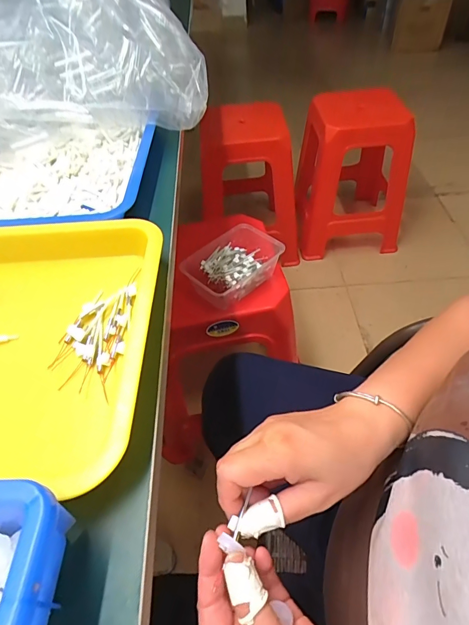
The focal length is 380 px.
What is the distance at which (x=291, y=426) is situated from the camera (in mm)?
275

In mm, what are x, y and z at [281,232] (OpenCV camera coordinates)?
(163, -278, 1324)

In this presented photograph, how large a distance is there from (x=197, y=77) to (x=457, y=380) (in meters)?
0.535

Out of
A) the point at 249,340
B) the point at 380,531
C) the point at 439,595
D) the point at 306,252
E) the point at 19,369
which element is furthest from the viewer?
the point at 306,252

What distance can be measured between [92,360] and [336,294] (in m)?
1.099

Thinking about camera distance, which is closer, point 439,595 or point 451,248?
point 439,595

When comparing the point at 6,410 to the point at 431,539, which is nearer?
the point at 431,539

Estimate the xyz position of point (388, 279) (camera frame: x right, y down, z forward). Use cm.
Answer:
(52.4, -11.4, 130.9)

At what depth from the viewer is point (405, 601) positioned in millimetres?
229

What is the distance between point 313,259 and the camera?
1.420 m

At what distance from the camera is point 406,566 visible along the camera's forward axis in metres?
0.239

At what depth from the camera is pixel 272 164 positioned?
3.860ft

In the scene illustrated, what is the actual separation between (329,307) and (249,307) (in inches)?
25.92

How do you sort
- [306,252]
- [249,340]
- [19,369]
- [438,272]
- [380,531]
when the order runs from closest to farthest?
1. [380,531]
2. [19,369]
3. [249,340]
4. [438,272]
5. [306,252]

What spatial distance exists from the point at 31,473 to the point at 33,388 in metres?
0.076

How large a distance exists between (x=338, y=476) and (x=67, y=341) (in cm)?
23.7

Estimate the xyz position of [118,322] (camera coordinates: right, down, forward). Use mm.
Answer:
(-100, 8, 328)

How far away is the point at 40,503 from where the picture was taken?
188mm

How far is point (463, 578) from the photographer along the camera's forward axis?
0.193 meters

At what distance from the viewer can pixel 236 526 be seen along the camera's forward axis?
0.897ft

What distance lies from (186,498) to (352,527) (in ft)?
2.113

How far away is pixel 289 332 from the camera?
0.725 meters

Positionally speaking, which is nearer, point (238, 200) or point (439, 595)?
point (439, 595)
